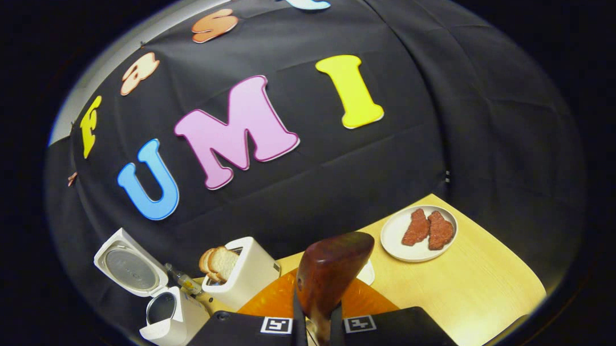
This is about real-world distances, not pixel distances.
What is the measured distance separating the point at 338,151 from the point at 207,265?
529 millimetres

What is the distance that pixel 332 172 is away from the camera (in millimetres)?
600

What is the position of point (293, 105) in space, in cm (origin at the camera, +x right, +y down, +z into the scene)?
(-4.7, -23.9, 53.7)

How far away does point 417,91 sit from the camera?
568 mm

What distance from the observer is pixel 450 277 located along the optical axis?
0.728 ft

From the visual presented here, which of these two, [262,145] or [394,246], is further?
[262,145]

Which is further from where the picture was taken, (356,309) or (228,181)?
(228,181)

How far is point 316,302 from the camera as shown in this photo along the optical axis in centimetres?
6.9

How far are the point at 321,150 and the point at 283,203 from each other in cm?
23.5

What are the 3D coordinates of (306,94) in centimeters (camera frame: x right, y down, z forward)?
(-0.7, -28.2, 53.4)

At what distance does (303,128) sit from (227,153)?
255 mm

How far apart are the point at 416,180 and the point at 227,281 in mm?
747

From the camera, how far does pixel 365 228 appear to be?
0.523 m

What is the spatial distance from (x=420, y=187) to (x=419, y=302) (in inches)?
22.01

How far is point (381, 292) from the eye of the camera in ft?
0.921

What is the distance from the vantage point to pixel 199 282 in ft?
1.734

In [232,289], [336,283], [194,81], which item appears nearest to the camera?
[336,283]

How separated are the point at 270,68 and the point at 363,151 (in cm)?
44.6

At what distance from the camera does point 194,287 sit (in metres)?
0.451

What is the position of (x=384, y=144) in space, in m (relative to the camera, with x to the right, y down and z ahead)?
(0.268, -0.118, 0.600)

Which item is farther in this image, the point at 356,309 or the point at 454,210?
the point at 454,210

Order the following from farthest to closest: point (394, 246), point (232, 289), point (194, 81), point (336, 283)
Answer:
point (194, 81) > point (394, 246) > point (232, 289) > point (336, 283)

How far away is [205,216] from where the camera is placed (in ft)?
1.897
